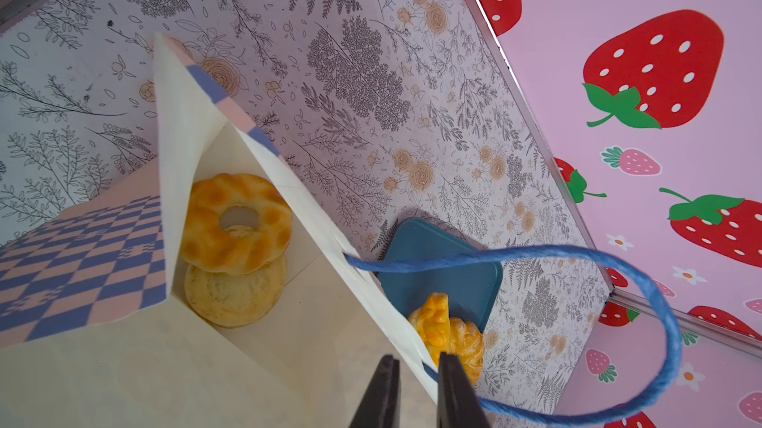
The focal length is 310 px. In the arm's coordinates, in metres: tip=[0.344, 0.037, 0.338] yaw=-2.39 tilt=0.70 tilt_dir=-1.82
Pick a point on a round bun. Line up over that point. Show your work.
Round bun: pixel (235, 295)
Where the gripper would land: (350, 293)
Gap right in the picture ~ -0.036 m
Gap up in the picture ~ -0.065 m
Picture right, in the arm's axes = (cos(yaw), sin(yaw)) = (cos(-2.39), sin(-2.39)) = (-0.731, -0.683)
Picture up, in the arm's axes = (-sin(yaw), cos(yaw)) = (0.683, -0.731)
Move = gap right * picture right + gap up * picture up = -0.036 * (-0.731, -0.683) + (-0.065) * (0.683, -0.731) = (-0.018, 0.072) m
Goal = tip + move = (0.344, 0.037) + (-0.018, 0.072) = (0.326, 0.109) m
Distance to move = sqrt((-0.018)**2 + 0.072**2) = 0.074 m
Lined up before moving (within 0.02 m)? 0.074 >= 0.02, so no
